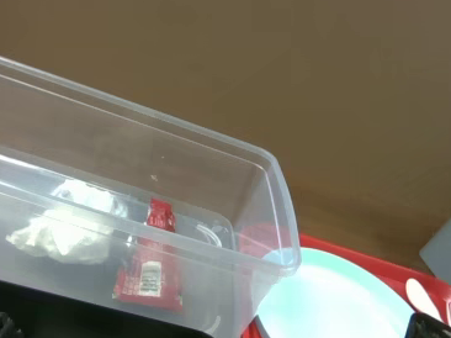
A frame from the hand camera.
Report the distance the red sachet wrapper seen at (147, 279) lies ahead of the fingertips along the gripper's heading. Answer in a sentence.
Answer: Depth-wise, along the approach, the red sachet wrapper seen at (147, 279) lies in front of the fingers by 13.6 centimeters.
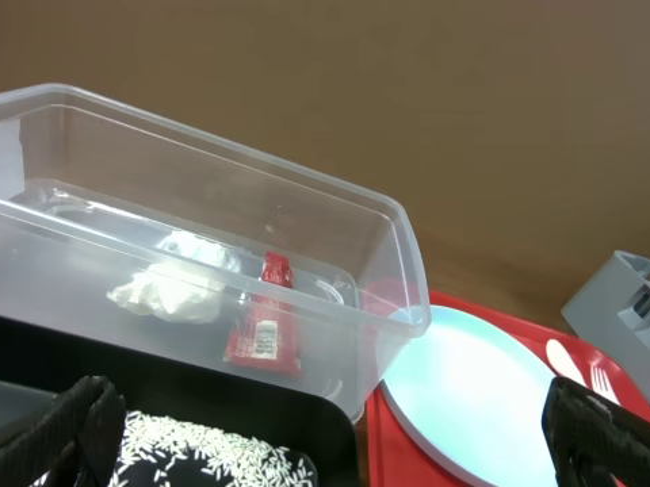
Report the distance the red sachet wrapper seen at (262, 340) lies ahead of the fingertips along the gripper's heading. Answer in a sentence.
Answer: Depth-wise, along the approach, the red sachet wrapper seen at (262, 340) lies in front of the fingers by 13.6 centimeters.
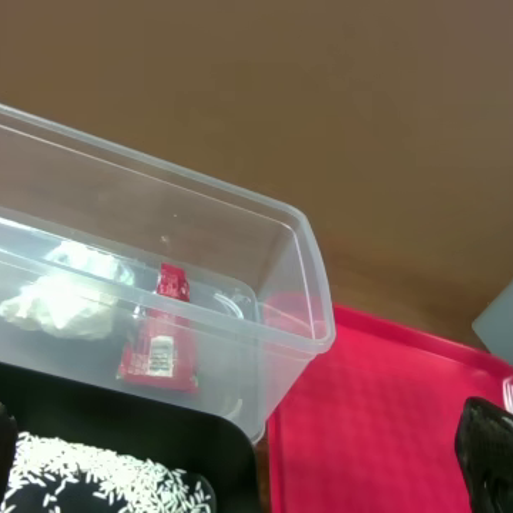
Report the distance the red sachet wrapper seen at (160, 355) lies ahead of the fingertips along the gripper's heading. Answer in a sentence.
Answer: Depth-wise, along the approach, the red sachet wrapper seen at (160, 355) lies in front of the fingers by 13.6 centimeters.
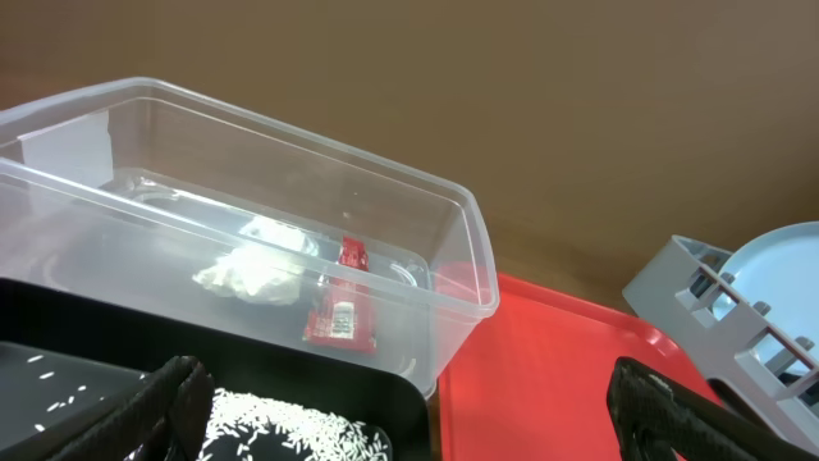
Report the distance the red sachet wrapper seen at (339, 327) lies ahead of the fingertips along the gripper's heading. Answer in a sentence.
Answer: Depth-wise, along the approach, the red sachet wrapper seen at (339, 327) lies in front of the fingers by 13.7 centimeters.
